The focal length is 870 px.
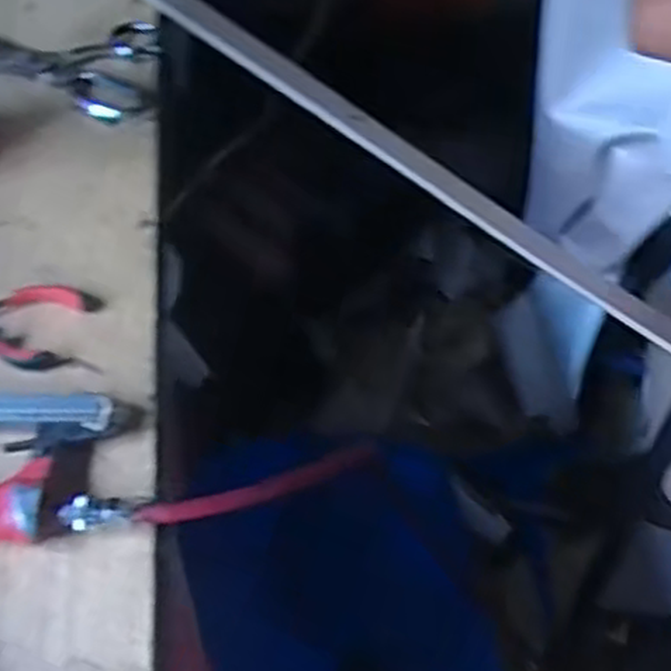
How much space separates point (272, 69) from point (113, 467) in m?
0.481

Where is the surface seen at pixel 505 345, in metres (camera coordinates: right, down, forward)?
(0.277, 0.018, 1.445)

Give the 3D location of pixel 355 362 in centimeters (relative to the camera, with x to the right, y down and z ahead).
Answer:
(3.1, 4.7, 146.6)

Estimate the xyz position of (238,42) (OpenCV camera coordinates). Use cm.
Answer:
(-10.1, -30.0, 90.4)

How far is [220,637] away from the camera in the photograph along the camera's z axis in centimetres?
104.1

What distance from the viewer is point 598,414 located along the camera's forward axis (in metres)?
1.493

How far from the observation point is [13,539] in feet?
1.833

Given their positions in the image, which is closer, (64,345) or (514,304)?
(64,345)

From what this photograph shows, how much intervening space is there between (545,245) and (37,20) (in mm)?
603

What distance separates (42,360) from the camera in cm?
64.2

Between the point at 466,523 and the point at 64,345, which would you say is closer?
the point at 64,345

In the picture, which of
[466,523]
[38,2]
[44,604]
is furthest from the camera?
[466,523]

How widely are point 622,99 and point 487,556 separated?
2.177 ft

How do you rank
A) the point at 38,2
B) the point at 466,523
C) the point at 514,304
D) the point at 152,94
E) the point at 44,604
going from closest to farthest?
the point at 44,604 < the point at 152,94 < the point at 38,2 < the point at 466,523 < the point at 514,304

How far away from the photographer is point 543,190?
4.028ft

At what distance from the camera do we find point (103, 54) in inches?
33.71

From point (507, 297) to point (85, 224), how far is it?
0.875 meters

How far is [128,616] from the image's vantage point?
21.97 inches

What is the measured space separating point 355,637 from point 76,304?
26.99 inches

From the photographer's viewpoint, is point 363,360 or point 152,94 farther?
point 363,360

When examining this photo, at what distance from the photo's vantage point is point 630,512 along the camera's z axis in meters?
1.153

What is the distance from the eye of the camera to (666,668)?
1288 millimetres

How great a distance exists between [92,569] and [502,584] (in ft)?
2.848
